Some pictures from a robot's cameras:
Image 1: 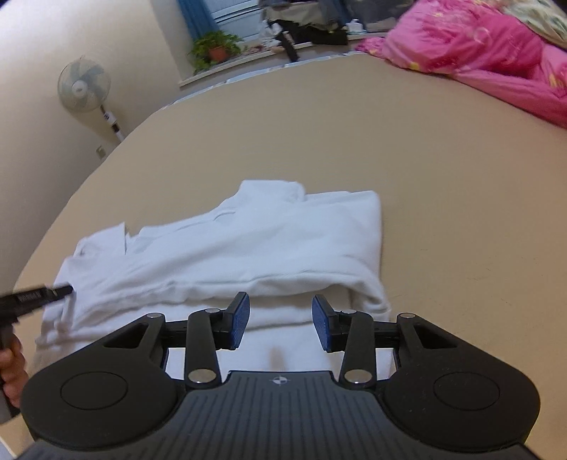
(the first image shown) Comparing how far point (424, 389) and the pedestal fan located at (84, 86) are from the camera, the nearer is point (424, 389).
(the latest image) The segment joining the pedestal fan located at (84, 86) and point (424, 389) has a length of 2.137 meters.
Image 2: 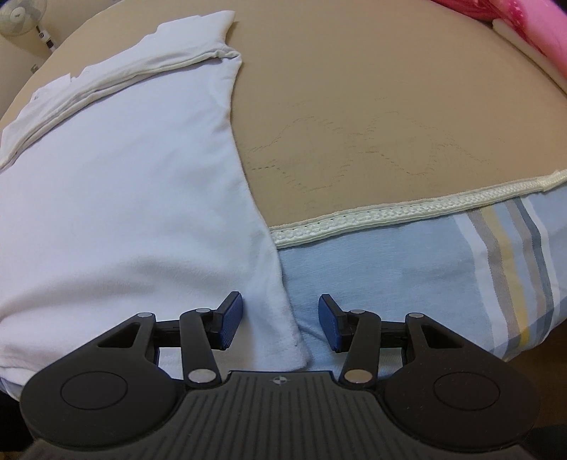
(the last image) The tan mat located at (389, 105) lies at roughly 0.213 meters from the camera.
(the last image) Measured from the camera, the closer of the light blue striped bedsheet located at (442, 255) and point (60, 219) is the light blue striped bedsheet located at (442, 255).
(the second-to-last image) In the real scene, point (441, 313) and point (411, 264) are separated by 0.059 meters, point to point.
